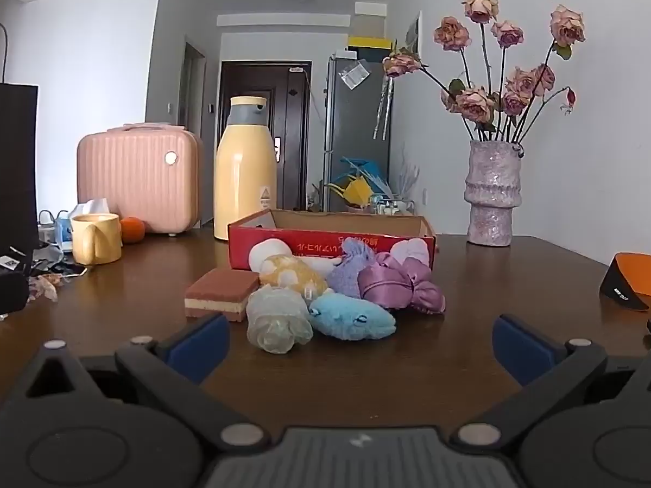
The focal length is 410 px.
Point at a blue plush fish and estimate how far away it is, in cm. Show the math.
Location: (351, 318)
Edge pixels: (345, 340), (358, 298)
Span in the image = sqrt((358 - 345)**2 + (340 - 298)**2) = 44 px
Real span ~ 4.4 cm
Depth = focal length * real span / span in the image = 410 * 4.4 / 44 = 41.0 cm
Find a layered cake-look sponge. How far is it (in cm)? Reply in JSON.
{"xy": [222, 293], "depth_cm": 42.9}
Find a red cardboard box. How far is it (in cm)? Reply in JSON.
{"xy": [331, 244], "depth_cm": 61.3}
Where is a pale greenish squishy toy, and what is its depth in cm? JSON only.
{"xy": [277, 321], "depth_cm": 35.2}
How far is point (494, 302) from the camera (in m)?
0.529
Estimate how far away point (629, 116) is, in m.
0.674
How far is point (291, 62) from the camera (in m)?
4.849
